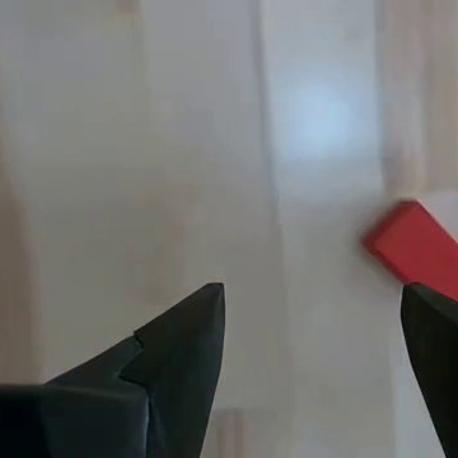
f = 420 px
(1) Question for the scene: gripper goes 3 centimetres ahead in its facing direction — is the red wedge-looking block located at [445, 270] still beyond it?
Solution: yes
(2) Lateral shift needed to align the end effector with the red wedge-looking block located at [445, 270]?
Solution: right: 5.5 centimetres
